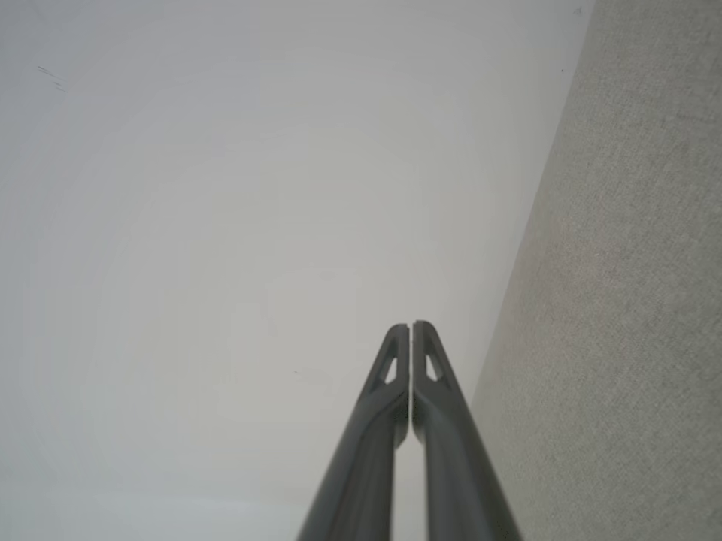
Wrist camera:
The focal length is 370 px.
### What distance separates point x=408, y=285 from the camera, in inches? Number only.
25

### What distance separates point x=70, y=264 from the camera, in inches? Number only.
25

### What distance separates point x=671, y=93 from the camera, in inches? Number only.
7

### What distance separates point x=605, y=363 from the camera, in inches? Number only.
8

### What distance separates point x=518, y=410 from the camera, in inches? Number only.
14

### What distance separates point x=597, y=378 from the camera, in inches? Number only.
9

